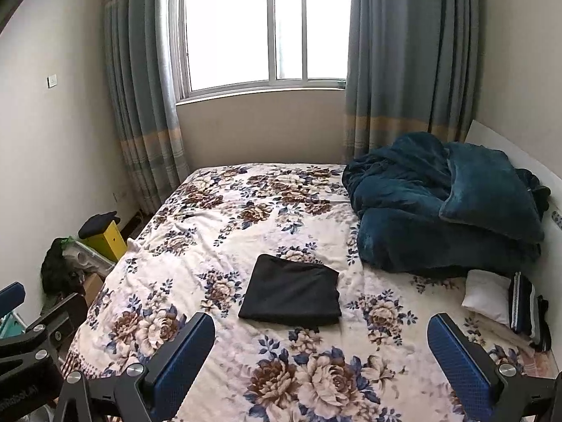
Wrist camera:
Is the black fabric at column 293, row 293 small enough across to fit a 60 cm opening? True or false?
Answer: true
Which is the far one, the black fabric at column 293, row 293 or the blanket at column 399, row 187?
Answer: the blanket
